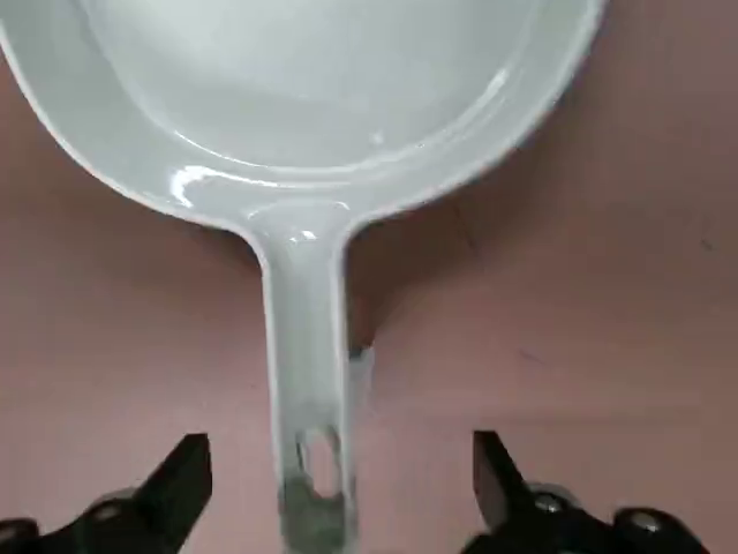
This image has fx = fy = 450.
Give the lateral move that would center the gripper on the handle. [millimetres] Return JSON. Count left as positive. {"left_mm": 20}
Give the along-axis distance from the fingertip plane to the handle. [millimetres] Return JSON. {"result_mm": 35}
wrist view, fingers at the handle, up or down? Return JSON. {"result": "up"}
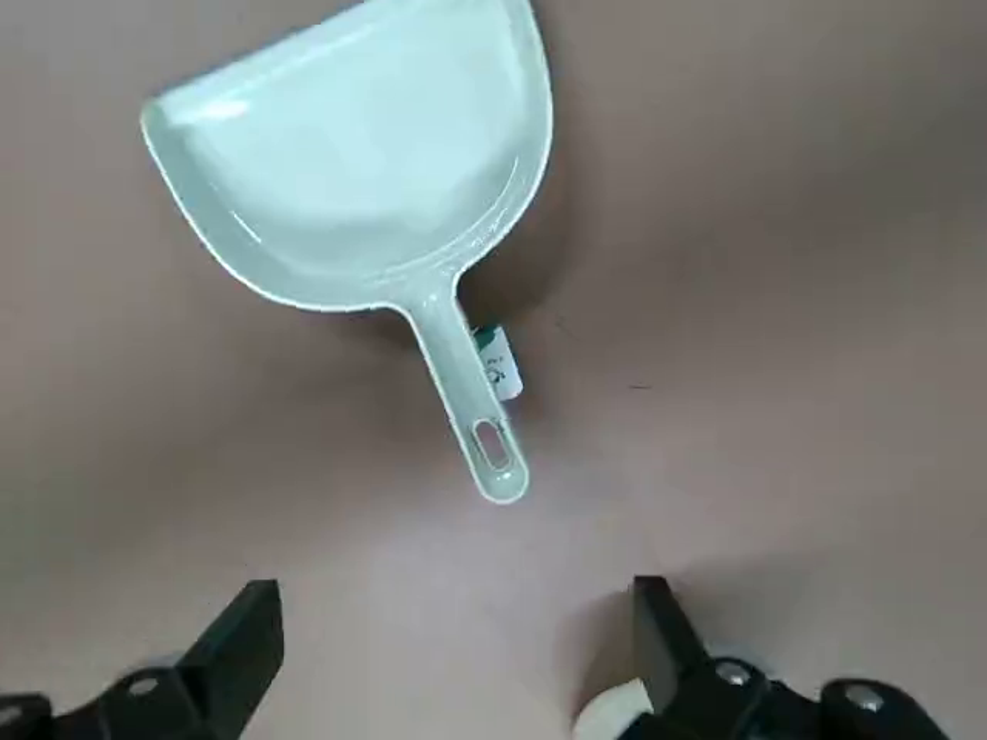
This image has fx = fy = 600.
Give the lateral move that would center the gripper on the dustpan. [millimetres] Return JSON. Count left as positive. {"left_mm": 84}
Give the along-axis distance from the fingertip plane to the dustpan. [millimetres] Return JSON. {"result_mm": 233}
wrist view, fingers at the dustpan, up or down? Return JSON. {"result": "up"}
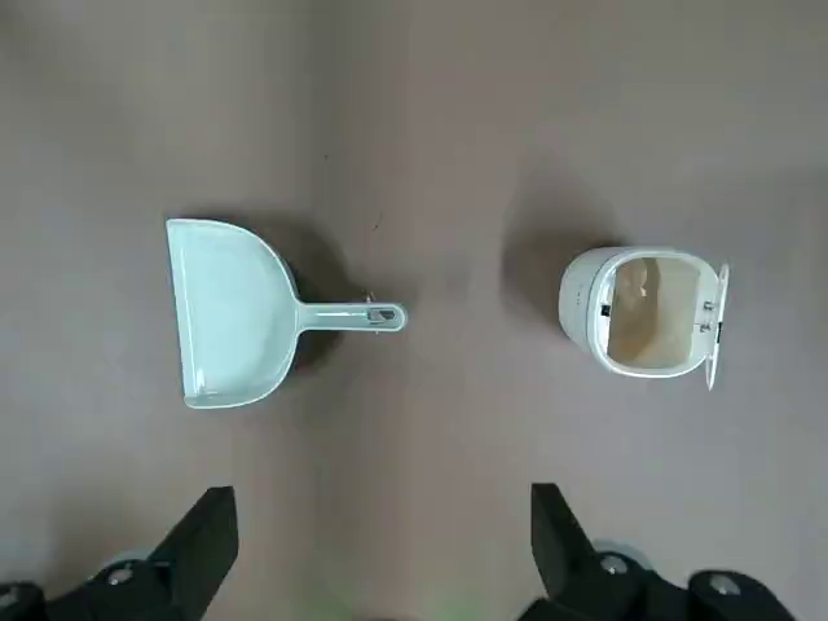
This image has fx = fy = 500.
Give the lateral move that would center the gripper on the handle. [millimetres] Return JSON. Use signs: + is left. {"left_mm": 59}
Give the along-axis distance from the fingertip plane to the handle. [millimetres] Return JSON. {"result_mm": 416}
